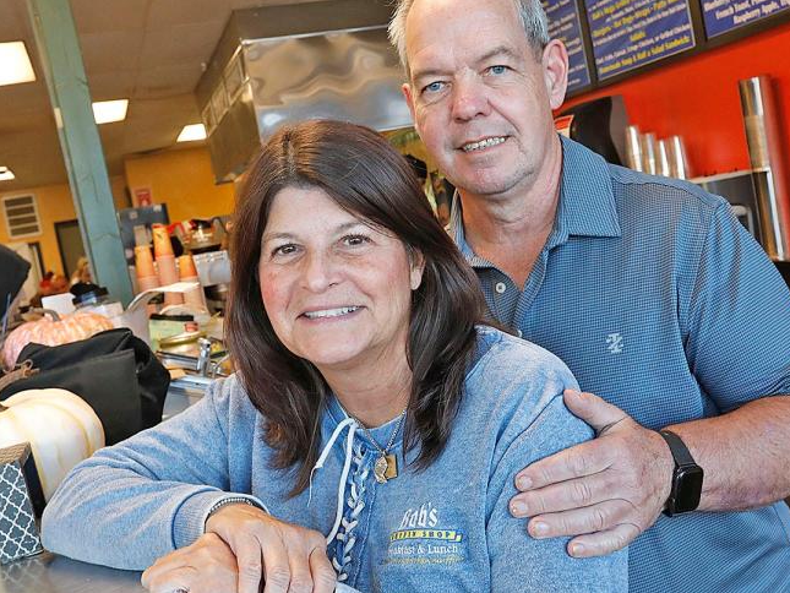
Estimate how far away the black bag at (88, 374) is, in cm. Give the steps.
Edges: (23, 349), (163, 413)
Real size ≈ 24.9 cm
Apparent size = sqrt((163 - 23)^2 + (413 - 349)^2) = 154 px
Focal length ≈ 920 px
Distance = focal length * real size / apparent size = 920 * 24.9 / 154 = 148.8 cm
